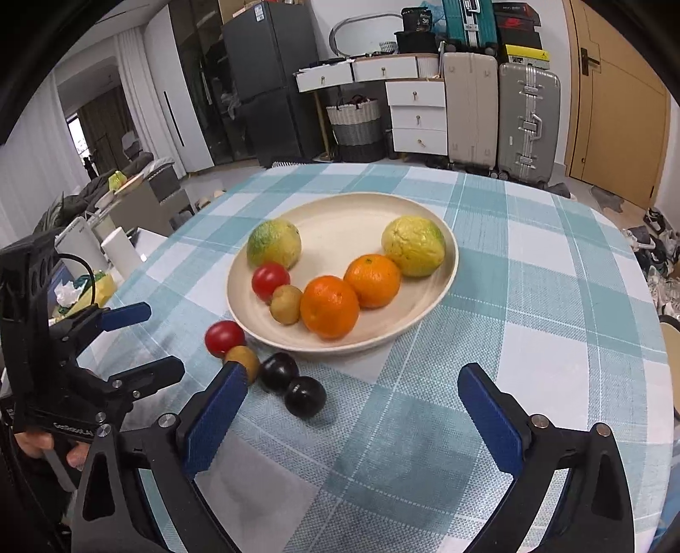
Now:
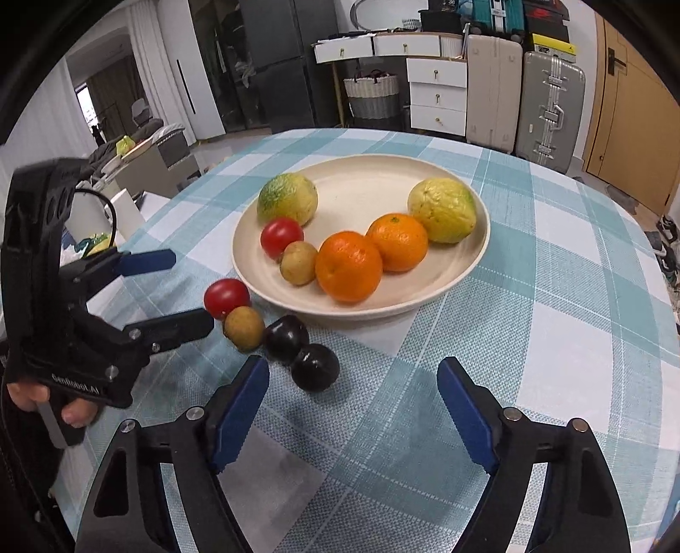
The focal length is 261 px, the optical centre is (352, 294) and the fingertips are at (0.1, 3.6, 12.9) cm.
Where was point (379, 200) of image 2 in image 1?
[359, 237]
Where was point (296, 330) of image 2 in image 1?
[286, 365]
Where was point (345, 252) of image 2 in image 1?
[324, 296]
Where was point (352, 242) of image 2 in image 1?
[330, 286]
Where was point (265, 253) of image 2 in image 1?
[256, 295]
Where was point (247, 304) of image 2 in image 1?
[242, 344]
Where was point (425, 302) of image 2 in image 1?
[400, 333]
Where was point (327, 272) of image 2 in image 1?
[310, 313]
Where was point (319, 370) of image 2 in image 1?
[308, 398]
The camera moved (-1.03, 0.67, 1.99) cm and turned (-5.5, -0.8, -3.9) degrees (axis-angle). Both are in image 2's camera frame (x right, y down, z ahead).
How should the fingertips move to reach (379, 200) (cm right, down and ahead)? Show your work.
Same point in image 1: (359, 237)
Lens distortion: too large to triangulate
Depth by eye: about 22.4 cm
Right of the camera: about 2.5 cm
Down from the camera: about -8.4 cm
From the fingertips = (right, down, depth) - fingertips = (2.5, -8.4, 22.4) - (0.1, 3.6, 12.9) = (2.4, -12.0, 9.5) cm
Would the fingertips close on that exact spot? no
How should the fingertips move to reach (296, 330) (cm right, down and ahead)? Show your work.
Same point in image 1: (286, 365)
Lens distortion: small
Without the rotation = (286, 365) rotated by (5.5, 0.8, 3.9) degrees = (287, 334)
Parallax in x = 287 - 296 = -9 px, too small to triangulate
Depth by eye: about 13.4 cm
Right of the camera = (x - centre x) * depth / focal length = (296 - 352) * 13.4 / 261 = -2.9 cm
Down from the camera = (y - centre y) * depth / focal length = (330 - 294) * 13.4 / 261 = 1.8 cm
From the fingertips = (right, down, depth) - fingertips = (-2.9, 1.8, 13.4) - (0.1, 3.6, 12.9) = (-3.0, -1.8, 0.5) cm
Would the fingertips close on that exact spot? maybe
